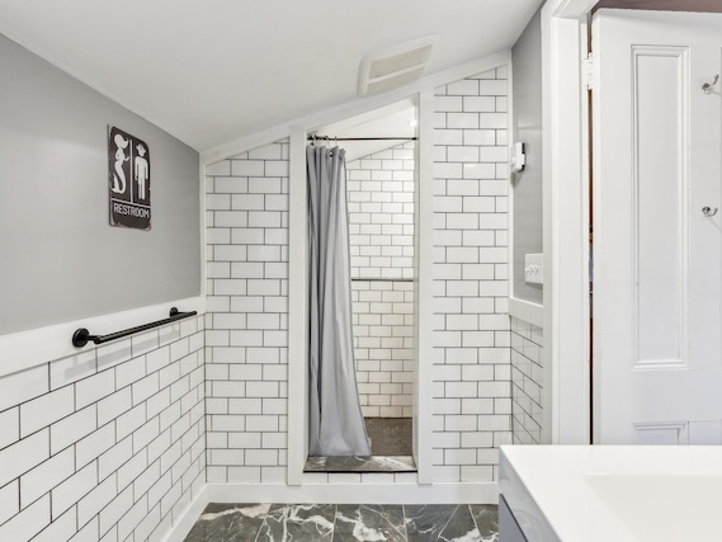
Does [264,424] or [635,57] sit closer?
[635,57]

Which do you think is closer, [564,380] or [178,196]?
[564,380]

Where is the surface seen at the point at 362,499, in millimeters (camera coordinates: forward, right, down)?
(2107, 6, 1135)

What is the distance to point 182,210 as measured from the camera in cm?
186

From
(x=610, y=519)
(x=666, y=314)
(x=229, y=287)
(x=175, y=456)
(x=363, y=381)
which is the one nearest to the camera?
(x=610, y=519)

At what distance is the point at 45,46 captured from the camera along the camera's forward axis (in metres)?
1.02

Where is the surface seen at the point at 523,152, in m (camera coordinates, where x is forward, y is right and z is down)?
(1.81, 0.69, -0.50)

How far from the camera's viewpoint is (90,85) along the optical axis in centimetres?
123

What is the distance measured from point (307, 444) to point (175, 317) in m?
1.09

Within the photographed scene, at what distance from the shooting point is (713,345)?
50.3 inches

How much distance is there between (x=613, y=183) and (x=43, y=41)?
157cm

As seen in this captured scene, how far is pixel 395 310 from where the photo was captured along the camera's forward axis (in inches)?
126

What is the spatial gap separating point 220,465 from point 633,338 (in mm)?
1914

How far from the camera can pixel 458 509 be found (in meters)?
2.05

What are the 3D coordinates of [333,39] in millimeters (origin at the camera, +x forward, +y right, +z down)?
(1441, -95, -784)

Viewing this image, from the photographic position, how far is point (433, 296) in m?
2.08

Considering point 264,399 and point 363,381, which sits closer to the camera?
point 264,399

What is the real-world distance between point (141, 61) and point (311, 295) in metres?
1.36

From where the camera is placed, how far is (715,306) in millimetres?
1277

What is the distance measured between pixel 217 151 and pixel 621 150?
1702mm

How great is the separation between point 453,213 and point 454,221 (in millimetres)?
38

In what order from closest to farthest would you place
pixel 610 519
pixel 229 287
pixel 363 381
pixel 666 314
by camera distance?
pixel 610 519 → pixel 666 314 → pixel 229 287 → pixel 363 381

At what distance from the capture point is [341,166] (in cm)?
231
